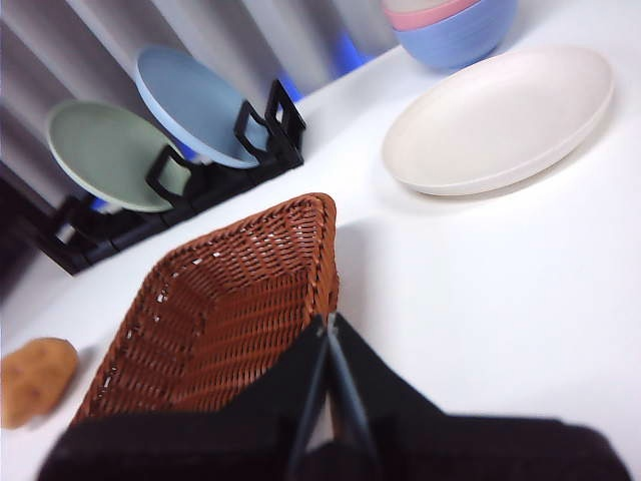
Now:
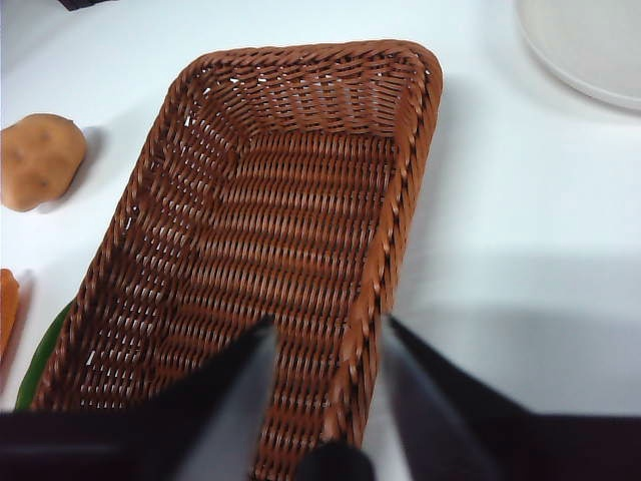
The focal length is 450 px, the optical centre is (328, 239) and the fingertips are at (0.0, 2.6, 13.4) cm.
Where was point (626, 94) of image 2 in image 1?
[465, 183]
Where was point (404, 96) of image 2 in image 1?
[316, 227]
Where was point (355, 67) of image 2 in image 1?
[278, 221]
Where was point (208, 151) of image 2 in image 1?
[178, 319]
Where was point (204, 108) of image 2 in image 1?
[173, 287]
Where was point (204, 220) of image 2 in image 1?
[176, 373]
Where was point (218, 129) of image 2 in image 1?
[186, 301]
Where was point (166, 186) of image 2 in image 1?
[141, 349]
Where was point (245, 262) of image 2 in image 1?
[213, 394]
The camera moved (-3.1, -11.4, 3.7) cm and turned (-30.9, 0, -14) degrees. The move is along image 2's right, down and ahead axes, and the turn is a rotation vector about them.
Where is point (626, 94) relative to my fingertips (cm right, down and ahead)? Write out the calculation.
In image 1: (465, 183)
Lens distortion: small
With the camera's turn undone = (465, 183) rotated by (30.9, 0, 14) degrees = (542, -60)
Parallax in y = -60 - 94 = -154 px
Pixels from centre = -60 - 239 = -299 px
Depth = (focal length * move down - pixels from centre * move ahead) / parallax = (450 * (-11.4) - (-299) * 3.7) / (-154) = (-5130 - (-1106.3)) / (-154) = -4023.7 / (-154) = 26.1 cm
Right of the camera = (x - centre x) * depth / focal length = (626 - 328) * 26.1 / 450 = 17.3 cm
Down from the camera = (y - centre y) * depth / focal length = (94 - 239) * 26.1 / 450 = -8.4 cm
Offset = (right, down, depth) - fingertips = (17.3, -8.4, 26.1) - (0.0, 2.6, 13.4) = (17.3, -11.0, 12.7) cm
Would the fingertips close on that exact spot? no
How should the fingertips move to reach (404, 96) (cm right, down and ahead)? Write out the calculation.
In image 1: (316, 227)
Lens distortion: small
With the camera's turn undone = (316, 227) rotated by (30.9, 0, 14) degrees = (352, -47)
Parallax in y = -47 - 96 = -143 px
Pixels from centre = -47 - 239 = -286 px
Depth = (focal length * move down - pixels from centre * move ahead) / parallax = (450 * (-11.4) - (-286) * 3.7) / (-143) = (-5130 - (-1058.2)) / (-143) = -4071.8 / (-143) = 28.5 cm
Right of the camera = (x - centre x) * depth / focal length = (404 - 328) * 28.5 / 450 = 4.8 cm
Down from the camera = (y - centre y) * depth / focal length = (96 - 239) * 28.5 / 450 = -9.1 cm
Offset = (right, down, depth) - fingertips = (4.8, -9.1, 28.5) - (0.0, 2.6, 13.4) = (4.8, -11.7, 15.1) cm
Would the fingertips close on that exact spot? no
